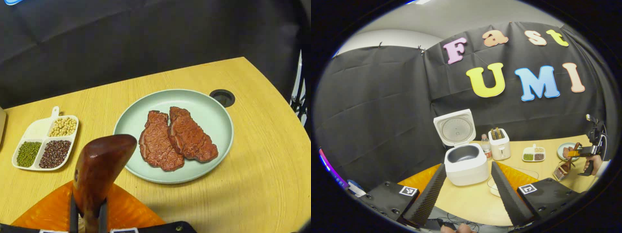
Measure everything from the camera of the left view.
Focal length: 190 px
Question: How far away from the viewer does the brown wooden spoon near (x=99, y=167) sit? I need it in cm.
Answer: Around 8.0 cm.

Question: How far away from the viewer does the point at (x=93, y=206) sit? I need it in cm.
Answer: Around 9.2 cm.

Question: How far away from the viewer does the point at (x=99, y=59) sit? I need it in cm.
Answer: Around 47.6 cm.

